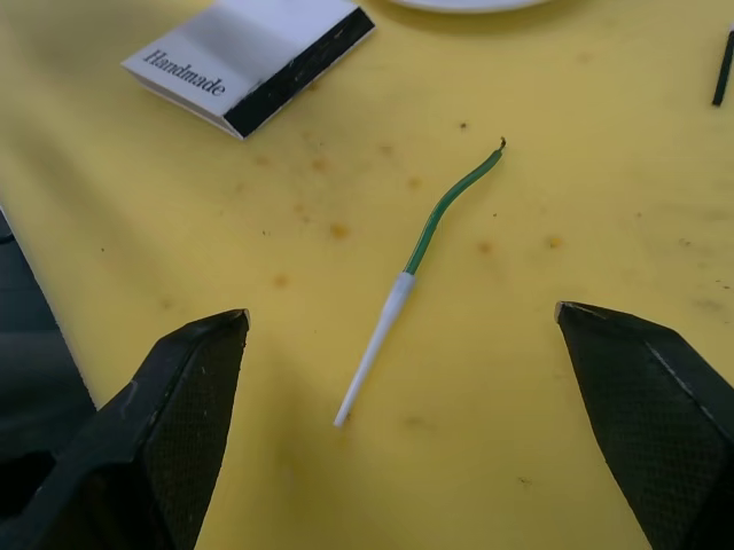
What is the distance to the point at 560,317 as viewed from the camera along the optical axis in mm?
100

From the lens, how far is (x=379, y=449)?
104mm

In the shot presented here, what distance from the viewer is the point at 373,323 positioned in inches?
4.75

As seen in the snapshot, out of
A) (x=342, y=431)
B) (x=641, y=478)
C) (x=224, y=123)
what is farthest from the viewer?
(x=224, y=123)

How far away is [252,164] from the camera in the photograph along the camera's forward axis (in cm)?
15.9

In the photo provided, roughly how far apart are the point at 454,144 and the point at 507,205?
1.22 inches

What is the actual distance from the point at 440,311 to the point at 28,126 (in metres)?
0.188

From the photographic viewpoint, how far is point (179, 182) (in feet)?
0.516

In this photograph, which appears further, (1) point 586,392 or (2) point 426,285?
(2) point 426,285

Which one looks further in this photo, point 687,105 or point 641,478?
point 687,105

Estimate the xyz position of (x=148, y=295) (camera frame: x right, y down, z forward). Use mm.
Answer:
(-66, 7, 133)

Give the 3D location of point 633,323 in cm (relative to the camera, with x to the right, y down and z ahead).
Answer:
(4.8, 0.9, 8.0)

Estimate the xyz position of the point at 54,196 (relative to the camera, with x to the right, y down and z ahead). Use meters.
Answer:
(-0.115, -0.028, 0.160)

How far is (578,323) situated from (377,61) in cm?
13.9

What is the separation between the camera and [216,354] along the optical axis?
82 mm

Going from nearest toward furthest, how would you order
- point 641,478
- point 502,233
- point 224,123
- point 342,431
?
point 641,478, point 342,431, point 502,233, point 224,123

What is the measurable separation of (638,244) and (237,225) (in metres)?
0.121

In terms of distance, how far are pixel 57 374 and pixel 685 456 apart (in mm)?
151

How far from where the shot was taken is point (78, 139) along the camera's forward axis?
0.576 feet

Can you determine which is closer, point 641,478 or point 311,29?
point 641,478

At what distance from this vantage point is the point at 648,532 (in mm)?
70

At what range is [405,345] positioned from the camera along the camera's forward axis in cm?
11.7

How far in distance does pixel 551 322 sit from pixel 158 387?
9.3 cm
